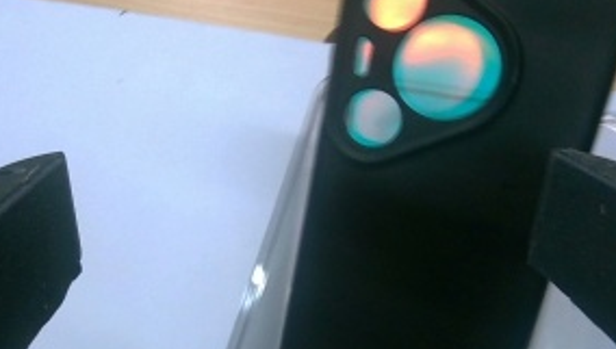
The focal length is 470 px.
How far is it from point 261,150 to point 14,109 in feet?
0.525

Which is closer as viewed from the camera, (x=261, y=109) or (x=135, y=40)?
(x=261, y=109)

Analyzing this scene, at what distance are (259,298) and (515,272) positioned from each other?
109mm

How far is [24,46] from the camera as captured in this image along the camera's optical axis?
295 mm

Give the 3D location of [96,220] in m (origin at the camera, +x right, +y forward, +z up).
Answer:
(-0.108, 0.233, -0.023)

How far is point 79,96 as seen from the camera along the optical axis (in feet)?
0.891

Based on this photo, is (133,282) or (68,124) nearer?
(133,282)

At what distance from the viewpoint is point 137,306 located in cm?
21.0

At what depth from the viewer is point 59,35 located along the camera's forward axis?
11.68 inches

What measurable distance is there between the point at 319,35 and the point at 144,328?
0.659 feet

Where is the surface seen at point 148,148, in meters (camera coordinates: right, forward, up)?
(-0.086, 0.249, 0.014)

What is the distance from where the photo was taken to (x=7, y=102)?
0.275 m

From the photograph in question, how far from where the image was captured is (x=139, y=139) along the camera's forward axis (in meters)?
0.252

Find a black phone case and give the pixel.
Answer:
[452,187]

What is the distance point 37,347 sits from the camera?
0.206 meters

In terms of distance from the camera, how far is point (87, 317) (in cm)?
21.0

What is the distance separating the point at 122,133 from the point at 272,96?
0.282 ft
